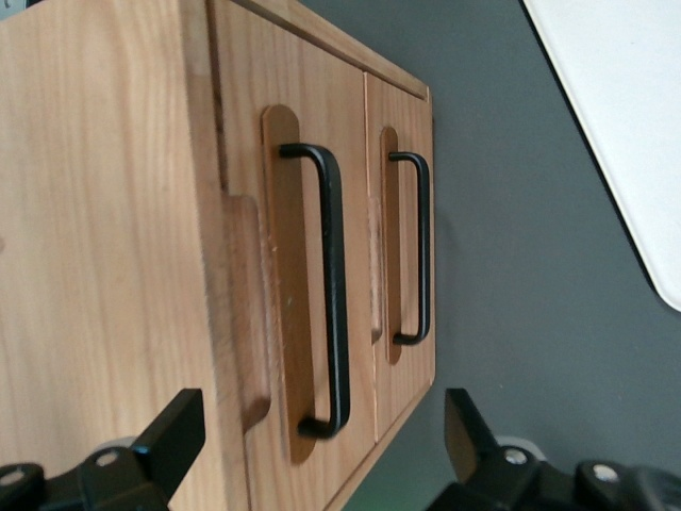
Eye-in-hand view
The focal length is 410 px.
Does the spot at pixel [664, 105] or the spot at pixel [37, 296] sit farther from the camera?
the spot at pixel [664, 105]
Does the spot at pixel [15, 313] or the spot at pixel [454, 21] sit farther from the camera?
the spot at pixel [454, 21]
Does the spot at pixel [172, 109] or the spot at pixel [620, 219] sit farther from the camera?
the spot at pixel [620, 219]
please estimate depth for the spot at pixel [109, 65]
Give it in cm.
18.3cm
